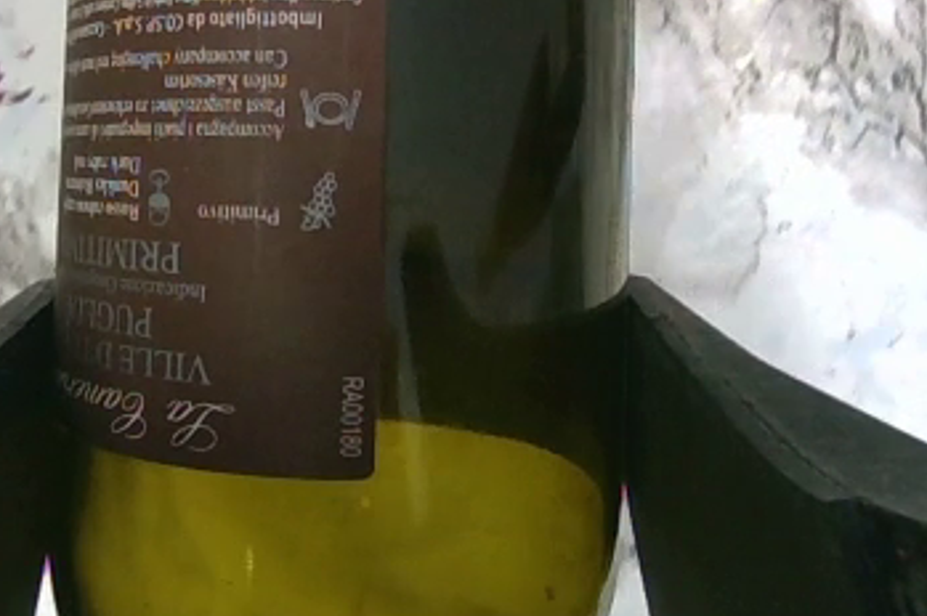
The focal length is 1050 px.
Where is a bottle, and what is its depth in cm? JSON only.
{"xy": [341, 274], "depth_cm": 10.4}
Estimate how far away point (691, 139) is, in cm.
21.2
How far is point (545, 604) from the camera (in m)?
0.110
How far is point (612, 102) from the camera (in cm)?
12.4
